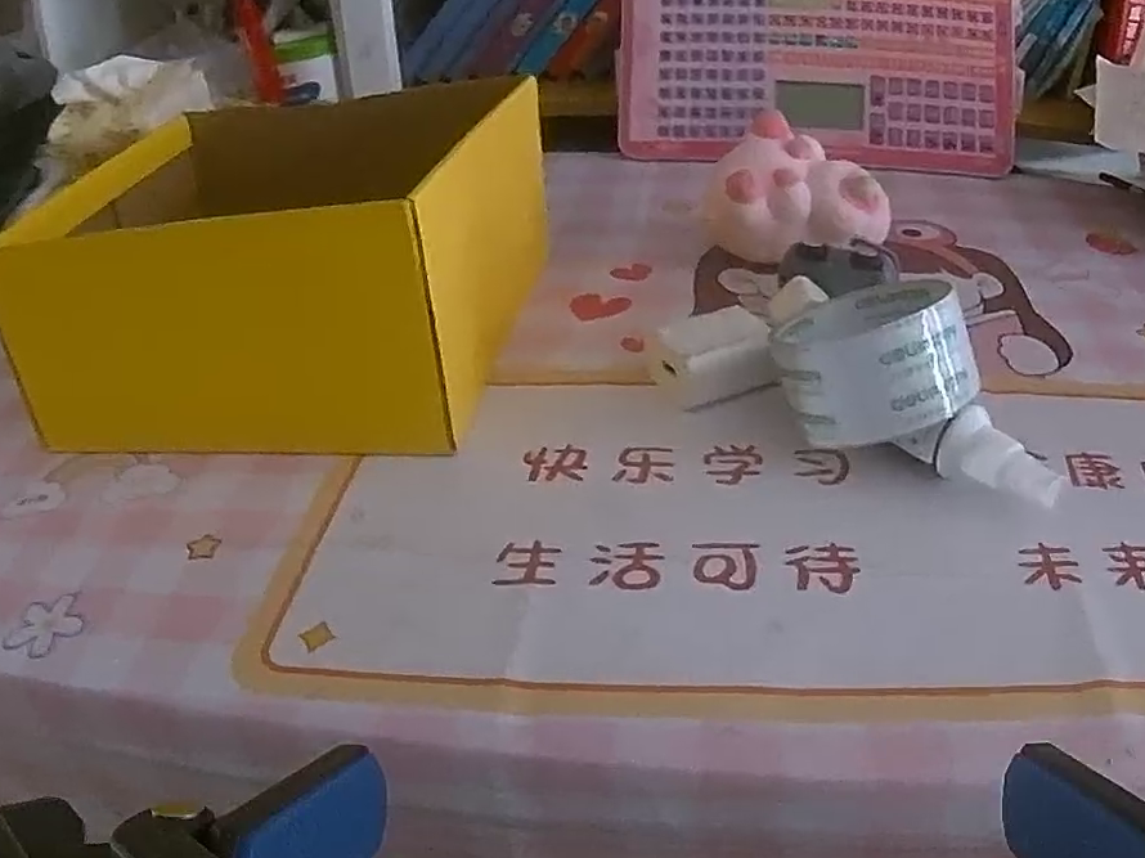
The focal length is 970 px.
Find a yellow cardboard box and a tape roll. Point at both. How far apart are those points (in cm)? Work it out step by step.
Yellow cardboard box: pixel (318, 274), depth ≈ 35.9 cm
Tape roll: pixel (883, 362), depth ≈ 36.4 cm
Gap in the image plane ≈ 22.7 cm
Depth gap = 36.4 - 35.9 = 0.5 cm
Total distance = sqrt(gap in the image plane^2 + depth gap^2) = sqrt(22.7^2 + 0.5^2) = 22.7 cm
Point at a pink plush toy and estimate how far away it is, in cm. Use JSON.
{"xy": [775, 193], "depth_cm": 52.1}
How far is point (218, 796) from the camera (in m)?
0.320
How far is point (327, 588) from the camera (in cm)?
35.0
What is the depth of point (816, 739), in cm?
29.6
